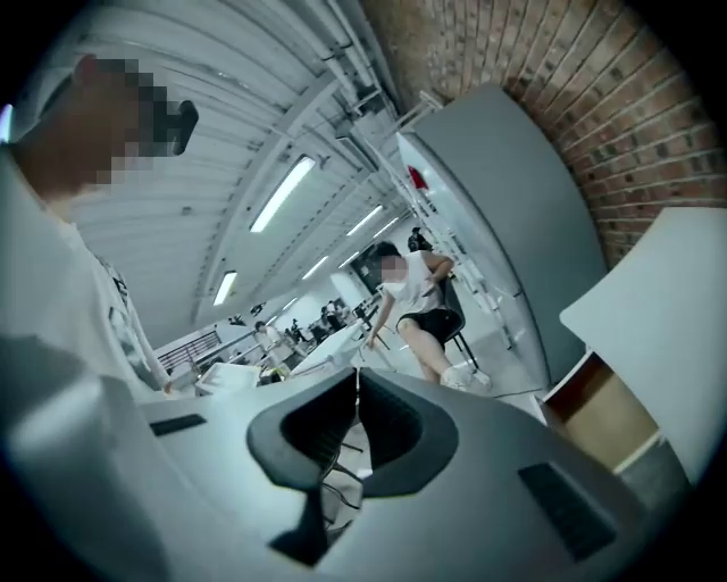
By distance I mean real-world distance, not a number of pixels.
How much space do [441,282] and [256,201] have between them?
254.1 cm

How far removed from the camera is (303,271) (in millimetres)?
4259

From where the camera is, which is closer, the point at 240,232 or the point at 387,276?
the point at 387,276

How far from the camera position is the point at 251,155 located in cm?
140.0

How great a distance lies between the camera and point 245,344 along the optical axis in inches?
144.38

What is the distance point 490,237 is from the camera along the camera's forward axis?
0.581 meters

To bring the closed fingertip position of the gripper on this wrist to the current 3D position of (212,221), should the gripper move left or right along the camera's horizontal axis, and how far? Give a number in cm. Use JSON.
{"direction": "left", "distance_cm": 199.1}

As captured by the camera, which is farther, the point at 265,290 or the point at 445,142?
the point at 265,290

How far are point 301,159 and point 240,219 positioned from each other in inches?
53.50

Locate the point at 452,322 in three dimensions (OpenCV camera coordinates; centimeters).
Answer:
(65.8, 23.9, 114.9)

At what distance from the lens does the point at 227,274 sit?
8.001 ft

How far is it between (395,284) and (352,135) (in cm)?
190.3

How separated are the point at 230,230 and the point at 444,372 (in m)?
2.825

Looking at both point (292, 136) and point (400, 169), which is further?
point (292, 136)

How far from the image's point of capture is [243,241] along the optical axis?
261.3 cm

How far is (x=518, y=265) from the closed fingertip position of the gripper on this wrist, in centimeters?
80.4

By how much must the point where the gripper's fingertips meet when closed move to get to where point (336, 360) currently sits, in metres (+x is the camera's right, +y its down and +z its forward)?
(-0.200, 0.537, 1.239)

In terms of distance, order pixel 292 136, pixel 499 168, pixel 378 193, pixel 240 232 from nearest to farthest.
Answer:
pixel 499 168 < pixel 292 136 < pixel 240 232 < pixel 378 193

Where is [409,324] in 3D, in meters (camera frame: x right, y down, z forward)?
(0.306, 0.227, 1.071)

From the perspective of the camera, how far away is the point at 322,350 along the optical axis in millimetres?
1703

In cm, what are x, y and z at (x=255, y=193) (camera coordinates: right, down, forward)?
(-143.1, -128.0, 190.9)

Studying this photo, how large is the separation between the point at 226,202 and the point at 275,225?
1.206 metres

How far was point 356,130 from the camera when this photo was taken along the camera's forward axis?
1596mm

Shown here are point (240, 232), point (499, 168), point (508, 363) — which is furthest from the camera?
point (240, 232)

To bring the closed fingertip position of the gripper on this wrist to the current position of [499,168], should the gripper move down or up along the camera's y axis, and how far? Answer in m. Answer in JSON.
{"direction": "up", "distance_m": 0.528}

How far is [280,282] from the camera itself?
4120mm

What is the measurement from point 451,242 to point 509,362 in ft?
3.323
